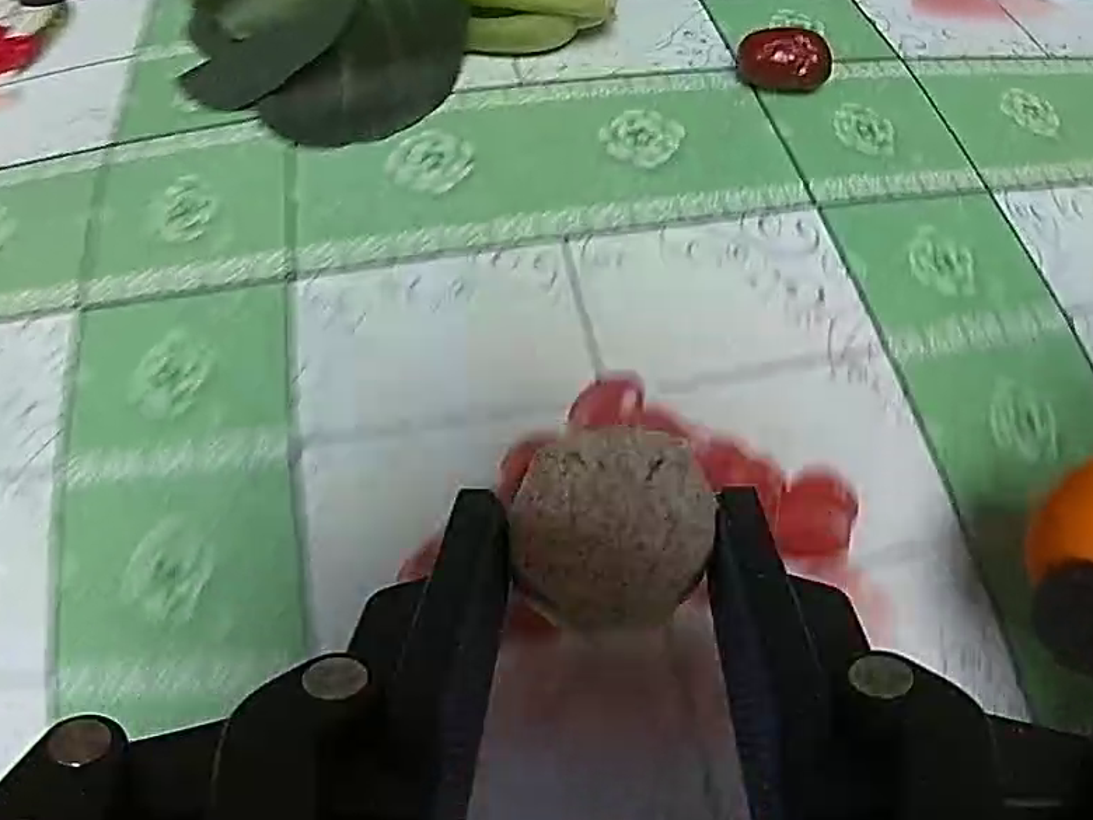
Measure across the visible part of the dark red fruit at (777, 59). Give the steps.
Physical span ≈ 2.9 cm
Endpoints: (734, 59), (833, 59)
Apparent span = 833 - 734 = 99 px
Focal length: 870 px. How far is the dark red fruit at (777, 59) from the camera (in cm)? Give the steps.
Depth = focal length × physical span / apparent span = 870 × 2.9 / 99 = 25.5 cm
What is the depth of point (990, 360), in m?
0.197
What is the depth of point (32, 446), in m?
0.165
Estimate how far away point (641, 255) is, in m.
0.210
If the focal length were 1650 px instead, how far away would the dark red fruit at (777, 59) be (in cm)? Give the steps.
Depth = focal length × physical span / apparent span = 1650 × 2.9 / 99 = 48.3 cm
